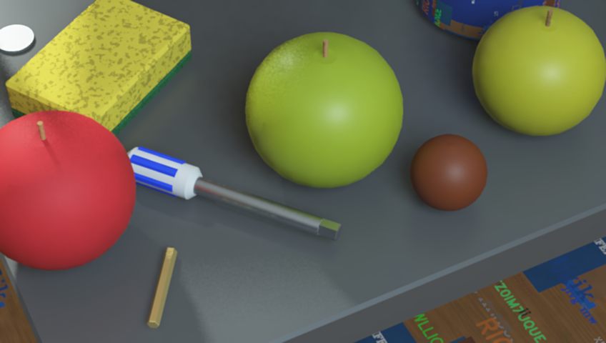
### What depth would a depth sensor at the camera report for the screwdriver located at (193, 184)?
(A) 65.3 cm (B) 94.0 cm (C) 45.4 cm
(A)

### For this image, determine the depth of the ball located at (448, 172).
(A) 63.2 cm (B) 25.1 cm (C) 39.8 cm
(A)

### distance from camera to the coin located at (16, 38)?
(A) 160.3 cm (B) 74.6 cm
(B)

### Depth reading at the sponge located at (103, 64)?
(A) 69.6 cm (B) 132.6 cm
(A)

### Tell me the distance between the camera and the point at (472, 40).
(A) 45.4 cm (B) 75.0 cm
(B)

